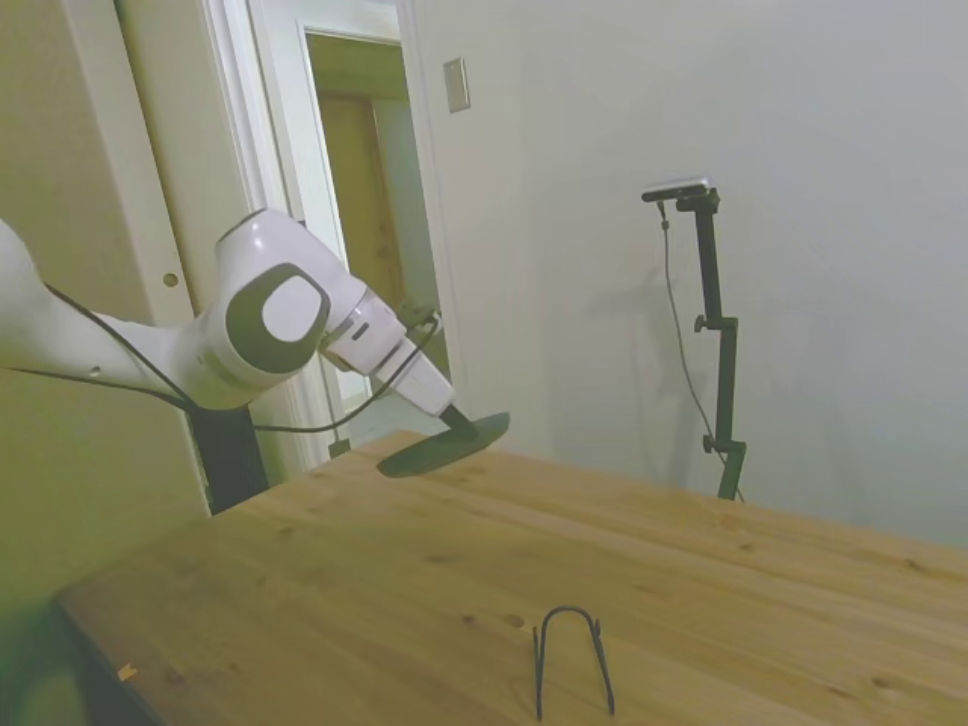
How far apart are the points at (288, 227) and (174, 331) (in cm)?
14.9
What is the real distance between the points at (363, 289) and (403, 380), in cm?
11.5
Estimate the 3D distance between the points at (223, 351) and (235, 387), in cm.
4.7
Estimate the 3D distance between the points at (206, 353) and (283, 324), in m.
0.073
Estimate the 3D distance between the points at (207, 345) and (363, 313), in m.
0.151
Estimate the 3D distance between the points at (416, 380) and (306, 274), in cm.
14.4
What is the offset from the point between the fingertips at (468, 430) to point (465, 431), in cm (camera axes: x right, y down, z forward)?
-0.3, 0.1, -1.1
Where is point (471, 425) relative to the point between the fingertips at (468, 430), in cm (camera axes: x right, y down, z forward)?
0.4, -0.6, -0.9
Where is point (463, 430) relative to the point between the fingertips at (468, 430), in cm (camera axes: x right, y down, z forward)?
-0.5, -0.1, -1.3
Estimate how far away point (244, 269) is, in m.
0.531
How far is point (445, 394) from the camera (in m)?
0.595
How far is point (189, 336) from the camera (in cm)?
54.1
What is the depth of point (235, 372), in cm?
51.8
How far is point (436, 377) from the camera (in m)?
0.589
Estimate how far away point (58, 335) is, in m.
0.480
